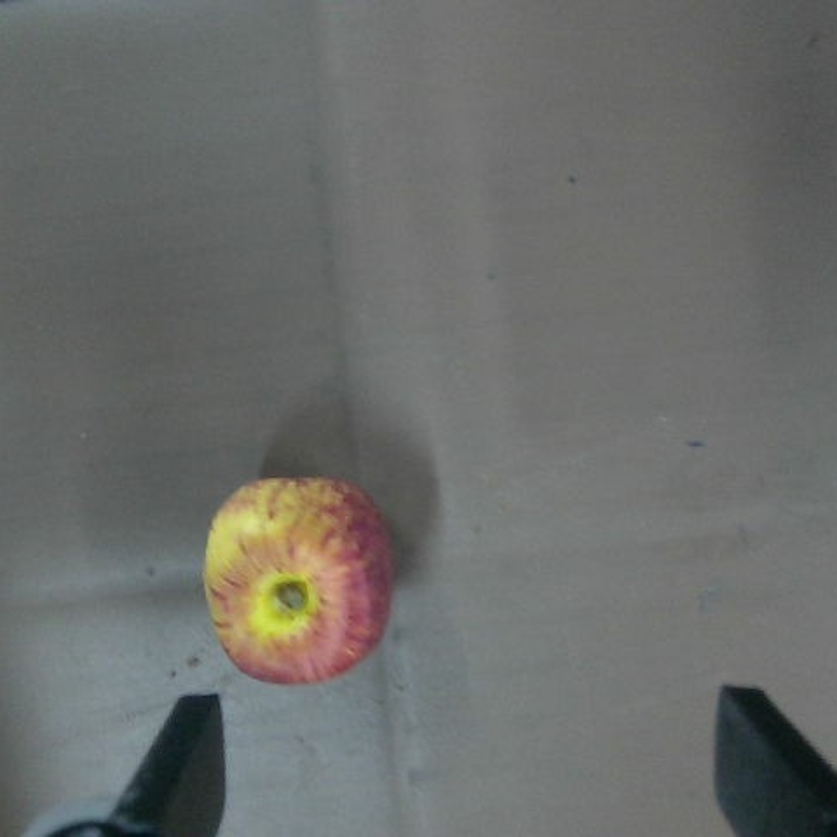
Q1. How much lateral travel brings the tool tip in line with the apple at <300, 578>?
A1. Left by 4.4 centimeters

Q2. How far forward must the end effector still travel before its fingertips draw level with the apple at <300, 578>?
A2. 9.1 centimeters

